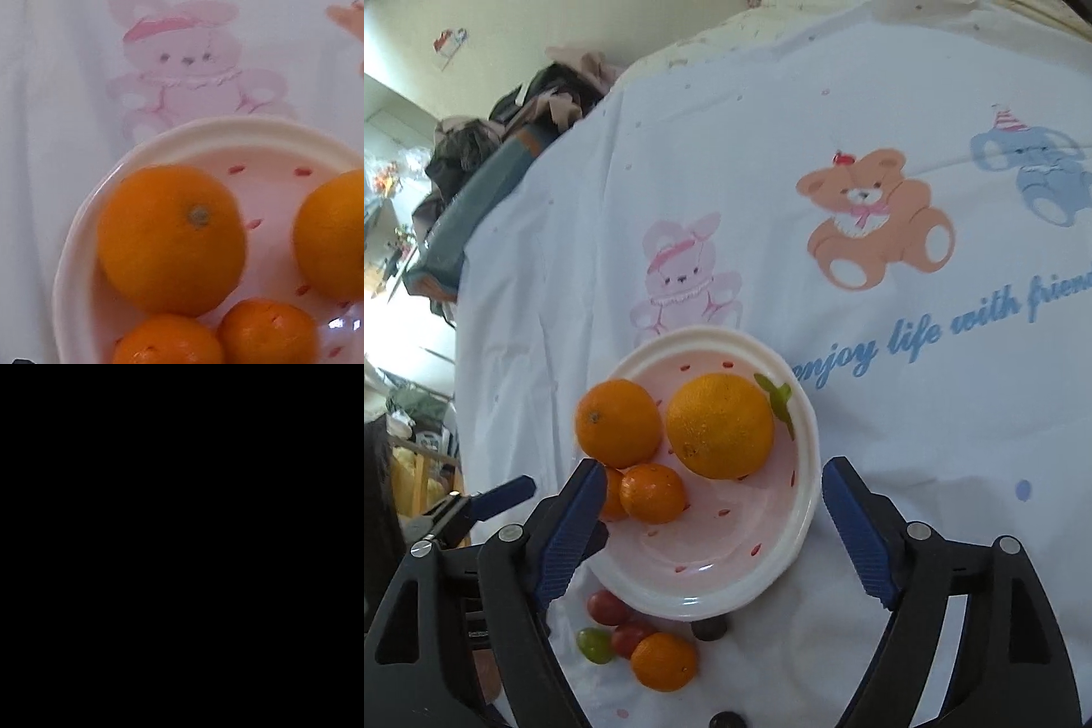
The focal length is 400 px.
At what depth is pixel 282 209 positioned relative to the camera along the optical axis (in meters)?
0.20

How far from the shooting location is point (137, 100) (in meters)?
0.23

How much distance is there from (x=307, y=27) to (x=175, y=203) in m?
0.21

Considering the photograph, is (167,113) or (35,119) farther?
(167,113)

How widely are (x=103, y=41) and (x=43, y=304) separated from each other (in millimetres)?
171

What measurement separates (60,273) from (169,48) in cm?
16.5

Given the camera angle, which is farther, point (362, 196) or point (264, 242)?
point (264, 242)

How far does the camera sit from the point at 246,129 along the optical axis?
0.687 feet

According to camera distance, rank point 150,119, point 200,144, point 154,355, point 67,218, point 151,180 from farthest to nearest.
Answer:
point 150,119, point 200,144, point 67,218, point 151,180, point 154,355

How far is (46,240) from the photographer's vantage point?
0.18 metres

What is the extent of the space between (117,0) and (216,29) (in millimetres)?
76

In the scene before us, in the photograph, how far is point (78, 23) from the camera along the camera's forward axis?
251mm

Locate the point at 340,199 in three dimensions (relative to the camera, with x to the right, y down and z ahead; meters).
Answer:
(0.067, 0.006, 0.157)

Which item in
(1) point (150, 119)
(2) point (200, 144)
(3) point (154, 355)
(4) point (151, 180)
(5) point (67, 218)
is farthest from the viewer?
(1) point (150, 119)

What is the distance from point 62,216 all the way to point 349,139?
0.564ft

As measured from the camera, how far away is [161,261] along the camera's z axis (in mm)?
137

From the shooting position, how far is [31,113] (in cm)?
21.0

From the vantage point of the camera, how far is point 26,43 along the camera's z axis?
23.5 cm

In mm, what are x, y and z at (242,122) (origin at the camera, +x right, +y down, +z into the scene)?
(32, -32, 209)

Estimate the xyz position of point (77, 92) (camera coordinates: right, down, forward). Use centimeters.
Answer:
(-6.0, -5.3, 22.1)

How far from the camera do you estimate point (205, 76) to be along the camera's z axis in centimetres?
24.5

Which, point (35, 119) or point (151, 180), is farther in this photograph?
point (35, 119)

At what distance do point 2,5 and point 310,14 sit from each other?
0.762ft
